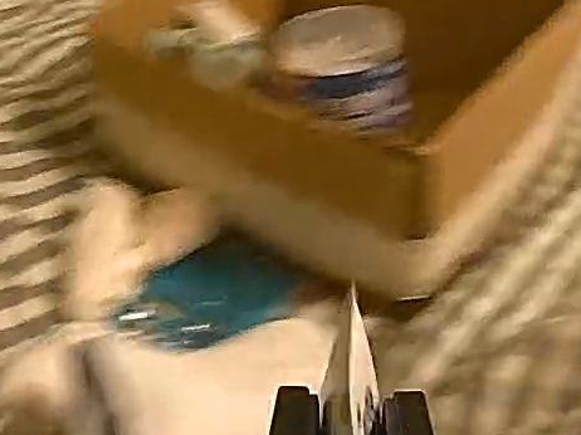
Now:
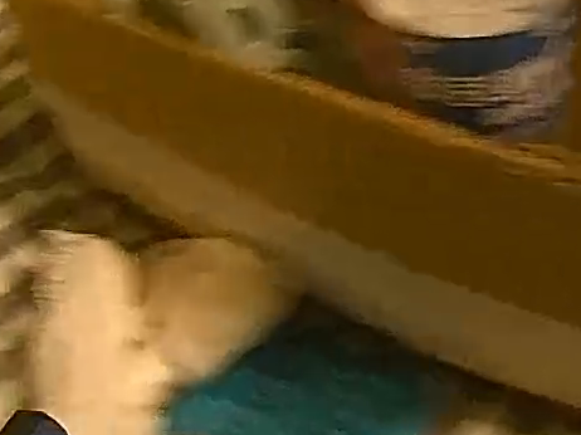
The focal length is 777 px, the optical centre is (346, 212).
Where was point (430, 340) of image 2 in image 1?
[297, 247]
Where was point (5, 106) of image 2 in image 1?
[69, 112]
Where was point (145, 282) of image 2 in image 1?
[140, 213]
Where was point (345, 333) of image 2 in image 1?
[253, 250]
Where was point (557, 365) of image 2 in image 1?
[359, 256]
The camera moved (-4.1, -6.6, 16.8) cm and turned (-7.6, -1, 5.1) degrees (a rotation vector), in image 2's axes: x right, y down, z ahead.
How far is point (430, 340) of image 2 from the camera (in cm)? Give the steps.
Same point in image 1: (297, 247)
Lens distortion: small
With the camera's turn undone = (297, 247) rotated by (7.6, 1, -5.1) degrees = (309, 148)
Shift in y = 148 - 340 = -192 px
Pixels from centre = 148 - 212 = -64 px
Depth = (focal length * move down - pixels from centre * move ahead) / shift = (777 * (-6.6) - (-64) * 16.8) / (-192) = (-5128.2 - (-1075.2)) / (-192) = -4053 / (-192) = 21.1 cm
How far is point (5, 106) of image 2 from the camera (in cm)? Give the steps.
Same point in image 1: (69, 112)
Lens distortion: too large to triangulate
Depth ≈ 28.5 cm
